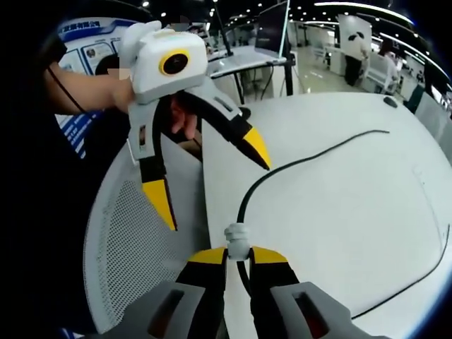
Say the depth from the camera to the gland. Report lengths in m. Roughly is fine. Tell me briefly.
I'd say 0.12 metres.
